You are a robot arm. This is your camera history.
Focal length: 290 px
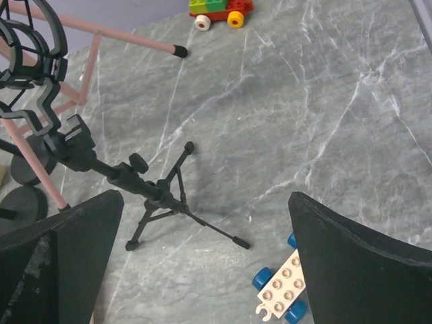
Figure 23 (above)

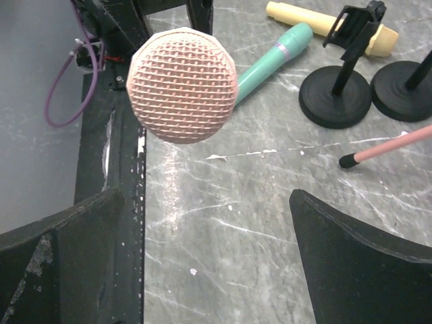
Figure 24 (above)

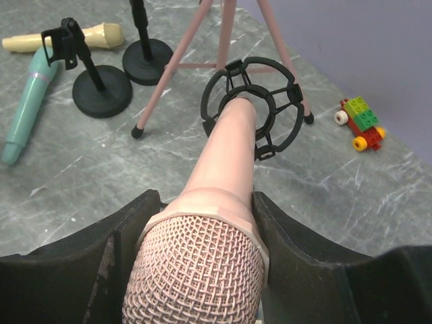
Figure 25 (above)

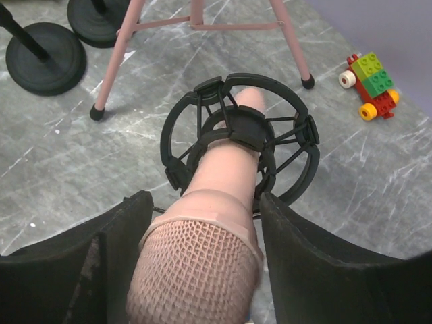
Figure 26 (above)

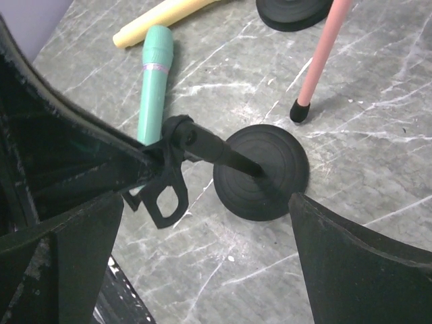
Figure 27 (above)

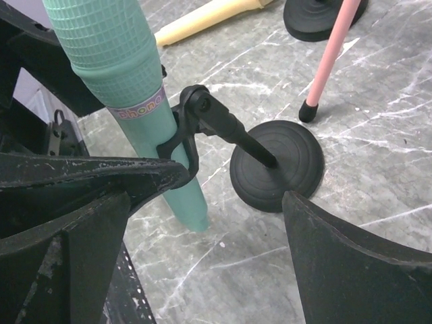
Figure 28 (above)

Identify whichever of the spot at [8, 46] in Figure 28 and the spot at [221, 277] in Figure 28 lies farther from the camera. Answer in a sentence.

Comparing the spot at [8, 46] in Figure 28 with the spot at [221, 277] in Figure 28, the object at greater depth is the spot at [221, 277] in Figure 28.

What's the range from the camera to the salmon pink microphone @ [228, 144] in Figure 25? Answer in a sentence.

The camera sees the salmon pink microphone @ [228, 144] in Figure 25 at a depth of 16.5 centimetres.

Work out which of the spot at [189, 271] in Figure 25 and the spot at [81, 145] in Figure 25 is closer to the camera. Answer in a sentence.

Checking the spot at [189, 271] in Figure 25 against the spot at [81, 145] in Figure 25, the one with less depth is the spot at [189, 271] in Figure 25.

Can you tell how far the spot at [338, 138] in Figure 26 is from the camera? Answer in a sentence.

The spot at [338, 138] in Figure 26 has a depth from the camera of 48.7 centimetres.

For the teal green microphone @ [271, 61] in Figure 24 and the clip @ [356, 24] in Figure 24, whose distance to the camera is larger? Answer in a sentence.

Of the two, the teal green microphone @ [271, 61] in Figure 24 and the clip @ [356, 24] in Figure 24, the farther is the teal green microphone.

